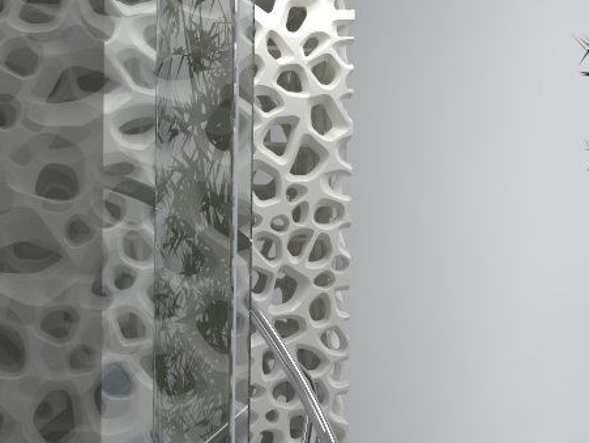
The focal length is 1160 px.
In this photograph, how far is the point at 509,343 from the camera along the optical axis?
329 inches

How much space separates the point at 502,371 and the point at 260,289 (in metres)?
2.37

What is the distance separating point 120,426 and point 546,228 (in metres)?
7.73

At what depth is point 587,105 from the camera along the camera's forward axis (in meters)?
8.50

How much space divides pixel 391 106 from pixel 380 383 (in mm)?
1963

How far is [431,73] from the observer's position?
8267 mm

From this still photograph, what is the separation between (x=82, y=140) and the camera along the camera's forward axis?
96 cm

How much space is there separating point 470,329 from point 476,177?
111 cm

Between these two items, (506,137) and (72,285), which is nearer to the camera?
(72,285)

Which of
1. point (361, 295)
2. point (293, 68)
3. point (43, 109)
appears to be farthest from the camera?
point (361, 295)

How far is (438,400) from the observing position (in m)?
8.25

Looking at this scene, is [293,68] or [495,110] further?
[495,110]

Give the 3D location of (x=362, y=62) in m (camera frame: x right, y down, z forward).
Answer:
(0.48, -1.11, 8.17)

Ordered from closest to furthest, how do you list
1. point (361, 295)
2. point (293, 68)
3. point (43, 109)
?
point (43, 109) → point (293, 68) → point (361, 295)

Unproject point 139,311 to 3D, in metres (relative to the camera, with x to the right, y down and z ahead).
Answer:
(-0.13, 0.07, 0.96)

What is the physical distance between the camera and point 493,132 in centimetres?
836

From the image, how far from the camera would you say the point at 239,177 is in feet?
3.22

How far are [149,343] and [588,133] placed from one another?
26.0 ft

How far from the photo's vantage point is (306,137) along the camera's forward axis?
5.79m

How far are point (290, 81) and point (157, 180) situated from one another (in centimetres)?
591

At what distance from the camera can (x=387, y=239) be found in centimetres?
819

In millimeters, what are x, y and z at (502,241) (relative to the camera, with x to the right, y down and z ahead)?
(1516, 141, 8363)

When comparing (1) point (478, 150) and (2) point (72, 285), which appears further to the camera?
(1) point (478, 150)
